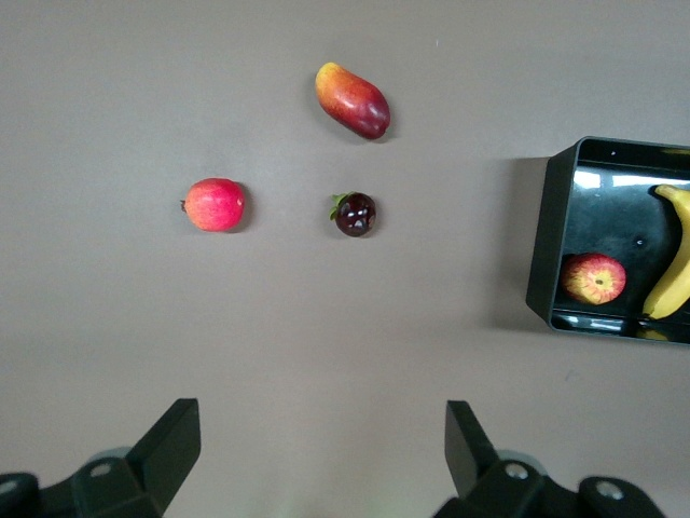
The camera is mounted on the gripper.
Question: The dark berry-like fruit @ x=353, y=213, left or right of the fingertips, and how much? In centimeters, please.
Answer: From here, 1.6 cm to the right.

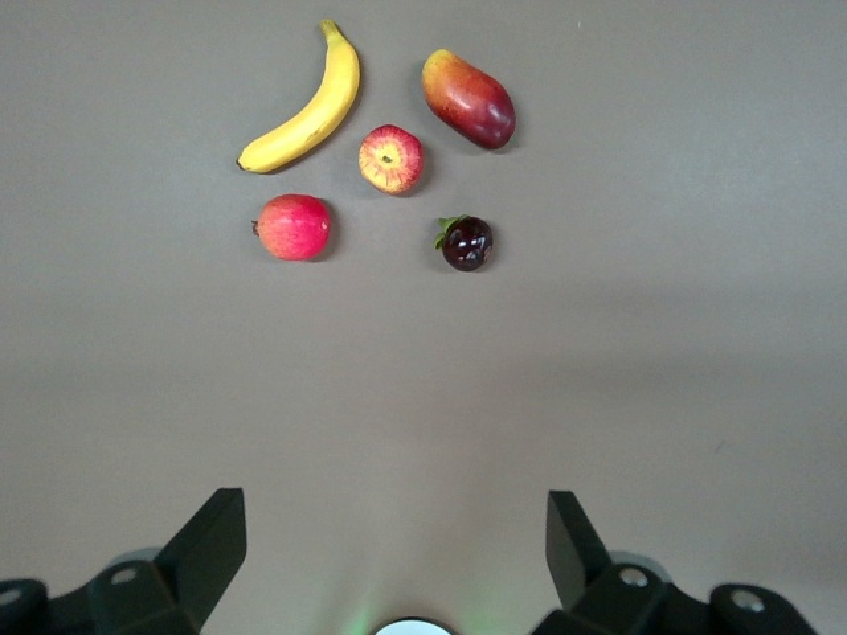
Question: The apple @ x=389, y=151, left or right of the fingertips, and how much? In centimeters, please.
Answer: From here, 3.0 cm to the left.

